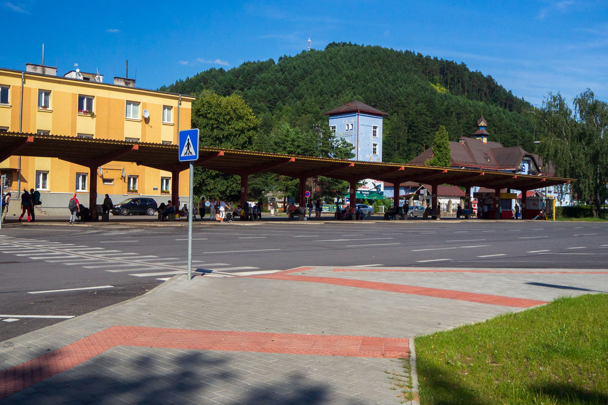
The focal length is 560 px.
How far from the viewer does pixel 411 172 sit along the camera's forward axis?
172 ft

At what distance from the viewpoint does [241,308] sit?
26.3 feet

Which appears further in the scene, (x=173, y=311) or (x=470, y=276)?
(x=470, y=276)

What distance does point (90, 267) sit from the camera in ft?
43.6

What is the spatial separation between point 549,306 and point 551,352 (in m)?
3.04

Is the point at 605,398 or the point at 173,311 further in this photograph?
the point at 173,311

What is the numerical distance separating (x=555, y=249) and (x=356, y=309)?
16868mm

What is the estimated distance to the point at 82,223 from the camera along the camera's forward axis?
33.4m

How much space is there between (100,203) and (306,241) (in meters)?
32.2

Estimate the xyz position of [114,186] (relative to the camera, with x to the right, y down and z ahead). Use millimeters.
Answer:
(-17386, -1463, 51190)

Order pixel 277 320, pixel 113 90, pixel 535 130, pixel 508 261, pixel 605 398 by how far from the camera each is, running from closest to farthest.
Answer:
pixel 605 398 < pixel 277 320 < pixel 508 261 < pixel 113 90 < pixel 535 130

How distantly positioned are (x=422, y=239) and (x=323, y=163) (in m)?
17.8

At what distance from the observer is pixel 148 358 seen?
210 inches

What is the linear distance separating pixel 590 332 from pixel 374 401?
3.51m

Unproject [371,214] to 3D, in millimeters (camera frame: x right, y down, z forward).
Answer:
(8339, 1497, 70210)

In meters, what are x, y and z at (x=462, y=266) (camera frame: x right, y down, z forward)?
(4.21, 1.71, 15.12)

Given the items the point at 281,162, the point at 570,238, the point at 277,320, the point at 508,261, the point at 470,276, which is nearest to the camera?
the point at 277,320

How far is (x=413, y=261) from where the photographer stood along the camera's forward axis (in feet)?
53.5

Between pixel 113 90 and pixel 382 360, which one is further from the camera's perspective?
pixel 113 90

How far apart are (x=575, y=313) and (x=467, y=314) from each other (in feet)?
4.66

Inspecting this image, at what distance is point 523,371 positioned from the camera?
4994mm

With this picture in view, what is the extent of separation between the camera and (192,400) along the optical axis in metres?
4.21

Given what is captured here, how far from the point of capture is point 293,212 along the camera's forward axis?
48210 millimetres
